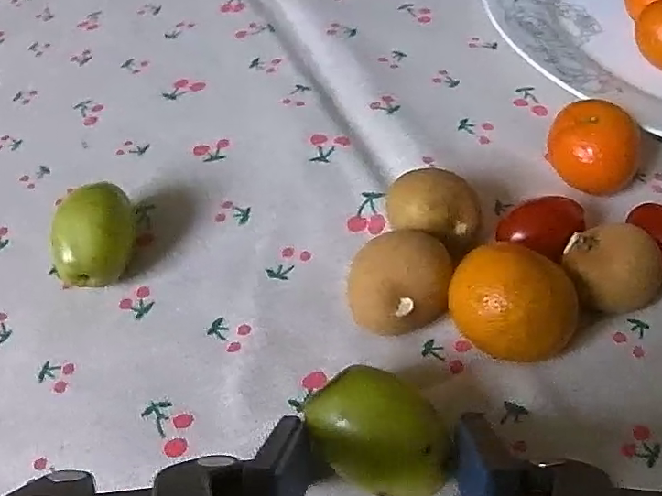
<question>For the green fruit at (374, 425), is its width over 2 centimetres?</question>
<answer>yes</answer>
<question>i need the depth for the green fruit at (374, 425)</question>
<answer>13.7 centimetres</answer>
